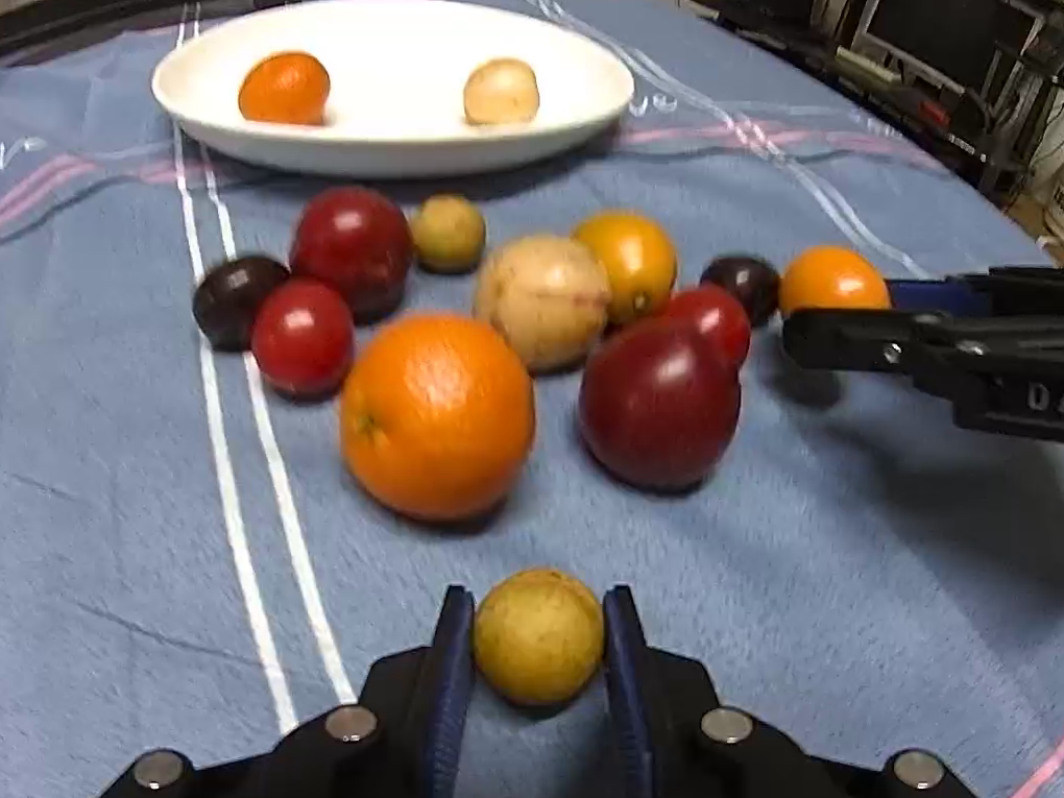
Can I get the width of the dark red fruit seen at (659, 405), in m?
0.041 m.
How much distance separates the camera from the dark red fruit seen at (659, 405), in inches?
5.8 in.
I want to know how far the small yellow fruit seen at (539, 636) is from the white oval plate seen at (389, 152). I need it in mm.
187 mm.
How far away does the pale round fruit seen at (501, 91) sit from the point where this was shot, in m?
0.268 m.
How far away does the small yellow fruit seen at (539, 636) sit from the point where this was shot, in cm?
10.8 cm.
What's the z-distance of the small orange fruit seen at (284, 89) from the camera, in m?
0.239 m.
